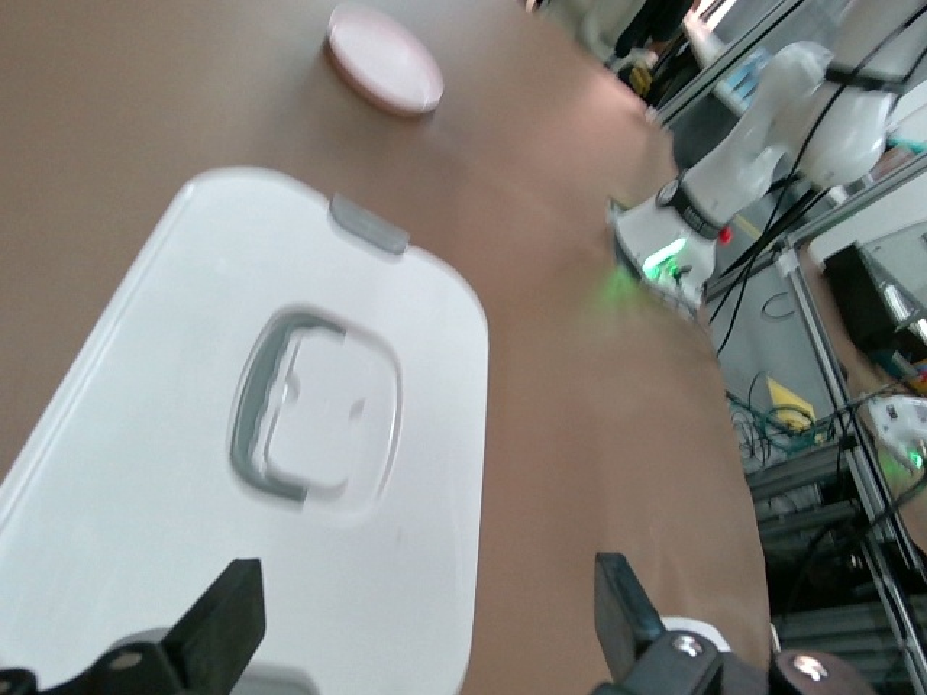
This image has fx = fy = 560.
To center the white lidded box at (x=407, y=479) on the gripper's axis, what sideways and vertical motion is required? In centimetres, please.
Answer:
left by 2.7 cm and down by 3.2 cm
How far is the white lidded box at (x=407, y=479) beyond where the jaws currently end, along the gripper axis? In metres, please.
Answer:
around 0.182 m
